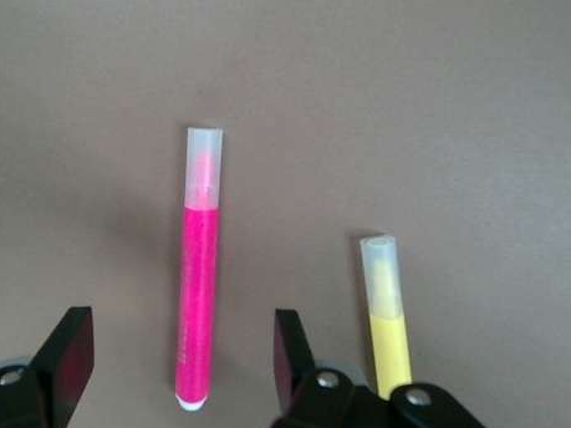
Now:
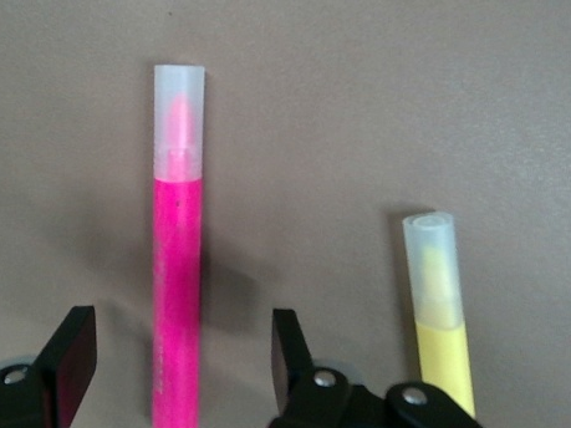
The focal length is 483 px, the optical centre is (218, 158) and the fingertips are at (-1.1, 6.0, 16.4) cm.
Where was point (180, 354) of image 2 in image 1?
[199, 335]
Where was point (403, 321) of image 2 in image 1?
[360, 313]
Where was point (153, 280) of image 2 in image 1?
[181, 279]
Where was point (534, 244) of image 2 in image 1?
[454, 259]
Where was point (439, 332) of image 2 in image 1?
[386, 321]
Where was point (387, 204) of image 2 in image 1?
[349, 228]
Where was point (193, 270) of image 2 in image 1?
[210, 273]
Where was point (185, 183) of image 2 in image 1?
[207, 211]
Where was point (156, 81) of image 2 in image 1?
[188, 139]
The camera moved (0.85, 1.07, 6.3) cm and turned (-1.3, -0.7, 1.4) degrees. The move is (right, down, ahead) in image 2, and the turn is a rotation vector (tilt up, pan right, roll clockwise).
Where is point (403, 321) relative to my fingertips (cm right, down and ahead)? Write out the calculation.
Same point in image 1: (360, 313)
Lens distortion: small
Corrected for the turn = (360, 313) rotated by (1.3, 0.7, -1.4) degrees = (369, 298)
Parallax in x = 369 - 403 = -34 px
Pixels from centre = 369 - 218 = 151 px
Depth = (focal length * move right - pixels from centre * move ahead) / parallax = (483 * 0.85 - 151 * 6.3) / (-34) = (410.55 - 951.3) / (-34) = -540.75 / (-34) = 15.9 cm
Right of the camera = (x - centre x) * depth / focal length = (403 - 218) * 15.9 / 483 = 6.1 cm
Down from the camera = (y - centre y) * depth / focal length = (321 - 158) * 15.9 / 483 = 5.4 cm
Offset = (right, down, depth) - fingertips = (6.1, 5.4, 15.9) - (-1.1, 6.0, 16.4) = (7.2, -0.6, -0.5) cm
Between the fingers? no
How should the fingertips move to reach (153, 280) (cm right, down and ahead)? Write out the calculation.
Same point in image 1: (181, 279)
Lens distortion: small
Corrected for the turn = (181, 279) rotated by (1.3, 0.7, -1.4) degrees = (190, 268)
Parallax in x = 190 - 153 = 37 px
Pixels from centre = 190 - 218 = -28 px
Depth = (focal length * move right - pixels from centre * move ahead) / parallax = (483 * 0.85 - (-28) * 6.3) / 37 = (410.55 - (-176.4)) / 37 = 586.95 / 37 = 15.9 cm
Right of the camera = (x - centre x) * depth / focal length = (153 - 218) * 15.9 / 483 = -2.1 cm
Down from the camera = (y - centre y) * depth / focal length = (280 - 158) * 15.9 / 483 = 4.0 cm
Offset = (right, down, depth) - fingertips = (-2.1, 4.0, 15.9) - (-1.1, 6.0, 16.4) = (-1.0, -2.0, -0.5) cm
Between the fingers? no
